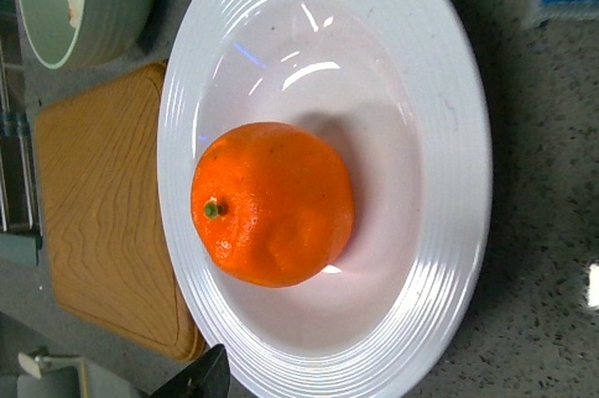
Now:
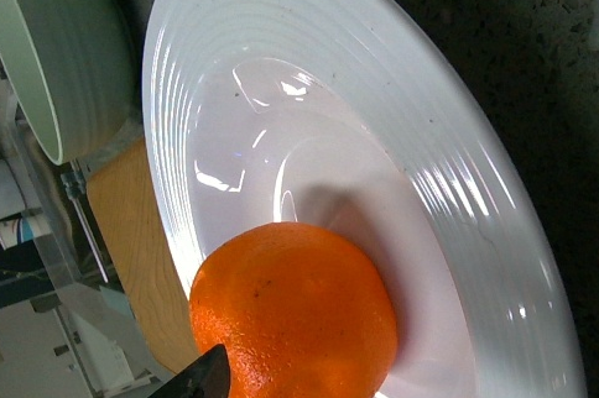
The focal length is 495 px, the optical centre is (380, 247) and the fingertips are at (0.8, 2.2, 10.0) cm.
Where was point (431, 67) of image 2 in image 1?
[441, 3]
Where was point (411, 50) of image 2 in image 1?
out of view
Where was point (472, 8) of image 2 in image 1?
[458, 0]
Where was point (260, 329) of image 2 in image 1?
[269, 173]
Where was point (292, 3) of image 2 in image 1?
out of view
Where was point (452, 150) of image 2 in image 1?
[441, 54]
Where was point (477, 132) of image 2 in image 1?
[461, 45]
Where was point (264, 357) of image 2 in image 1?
[267, 194]
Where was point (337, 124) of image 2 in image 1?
[345, 62]
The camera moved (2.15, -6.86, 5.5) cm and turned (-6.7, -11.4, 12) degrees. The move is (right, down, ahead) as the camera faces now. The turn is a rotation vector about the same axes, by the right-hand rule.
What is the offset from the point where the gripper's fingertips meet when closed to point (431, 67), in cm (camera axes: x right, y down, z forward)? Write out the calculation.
Match in image 1: (441, 3)
Lens distortion: small
Corrected for the turn = (441, 3) rotated by (6.7, 11.4, -12) degrees = (487, -104)
Parallax in y = -104 - 67 = -171 px
Pixels from centre = -104 - 247 = -351 px
Depth = (focal length · move down - pixels from centre · move ahead) / parallax = (495 · (-6.86) - (-351) · 5.5) / (-171) = (-3395.7 - (-1930.5)) / (-171) = -1465.2 / (-171) = 8.6 cm
Right of the camera = (x - centre x) · depth / focal length = (431 - 380) · 8.6 / 495 = 0.9 cm
Down from the camera = (y - centre y) · depth / focal length = (67 - 247) · 8.6 / 495 = -3.1 cm
From the fingertips = (right, down, depth) - fingertips = (0.9, -3.1, 8.6) - (0.8, 2.2, 10.0) = (0.1, -5.3, -1.4) cm
Between the fingers? no
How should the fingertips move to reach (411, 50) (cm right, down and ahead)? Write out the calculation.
Match in image 1: out of view, so can't triangulate
Estimated depth ≈ 8.7 cm
Right of the camera = (x - centre x) · depth / focal length = (411 - 380) · 8.7 / 495 = 0.5 cm
Down from the camera = (y - centre y) · depth / focal length = (50 - 247) · 8.7 / 495 = -3.5 cm
From the fingertips = (right, down, depth) - fingertips = (0.5, -3.5, 8.7) - (0.8, 2.2, 10.0) = (-0.3, -5.7, -1.3) cm
Between the fingers? no
